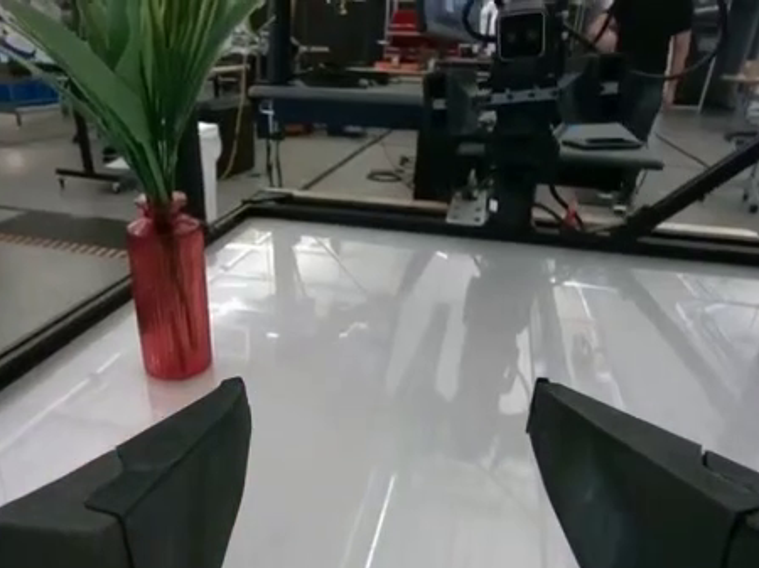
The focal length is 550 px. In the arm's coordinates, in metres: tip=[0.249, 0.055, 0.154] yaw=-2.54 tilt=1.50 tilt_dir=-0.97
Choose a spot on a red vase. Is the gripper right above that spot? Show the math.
Red vase: pixel (167, 272)
Spot straight below the gripper: below the image
Error right in the image ~ -0.132 m
Error up in the image ~ 0.263 m
Image right, in the arm's axes = (cos(yaw), sin(yaw)) = (cos(-2.54), sin(-2.54)) = (-0.824, -0.566)
Image up, in the arm's axes = (-sin(yaw), cos(yaw)) = (0.566, -0.824)
Move = error right * image right + error up * image up = -0.132 * (-0.824, -0.566) + 0.263 * (0.566, -0.824) = (0.258, -0.142) m
New position = tip + move = (0.249, 0.055) + (0.258, -0.142) = (0.507, -0.087) m
Distance to move = sqrt(0.258**2 + (-0.142)**2) = 0.294 m
Lined up (within 0.02 m)? 0.294 >= 0.02, so no
